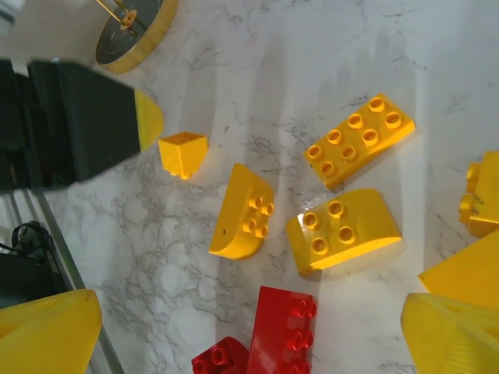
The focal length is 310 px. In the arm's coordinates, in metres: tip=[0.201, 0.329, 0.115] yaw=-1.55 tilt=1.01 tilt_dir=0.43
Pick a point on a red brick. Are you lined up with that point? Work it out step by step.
Red brick: at (282, 336)
Where the gripper would land, going straight down: (349, 322)
Offset right in the image: about -0.026 m
Offset up in the image: about -0.007 m
Image right, in the arm's axes = (cos(yaw), sin(yaw)) = (cos(-1.55), sin(-1.55)) = (0.021, -1.000)
Image up, in the arm's axes = (-sin(yaw), cos(yaw)) = (1.000, 0.021)
Move = offset right * image right + offset up * image up = -0.026 * (0.021, -1.000) + (-0.007) * (1.000, 0.021) = (-0.008, 0.026) m
Target = tip + move = (0.201, 0.329) + (-0.008, 0.026) = (0.193, 0.355) m
Length of the move = sqrt((-0.008)^2 + 0.026^2) = 0.027 m
Lined up (within 0.02 m)? 0.027 >= 0.02, so no
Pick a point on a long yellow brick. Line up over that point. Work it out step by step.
Long yellow brick: at (358, 140)
Where the gripper would land, going straight down: (349, 322)
Offset right in the image: about 0.024 m
Offset up in the image: about 0.105 m
Image right, in the arm's axes = (cos(yaw), sin(yaw)) = (cos(-1.55), sin(-1.55)) = (0.021, -1.000)
Image up, in the arm's axes = (-sin(yaw), cos(yaw)) = (1.000, 0.021)
Move = offset right * image right + offset up * image up = 0.024 * (0.021, -1.000) + 0.105 * (1.000, 0.021) = (0.106, -0.022) m
Target = tip + move = (0.201, 0.329) + (0.106, -0.022) = (0.307, 0.307) m
Length of the move = sqrt(0.106^2 + (-0.022)^2) = 0.108 m
Lined up before moving (within 0.02 m)? 0.108 >= 0.02, so no
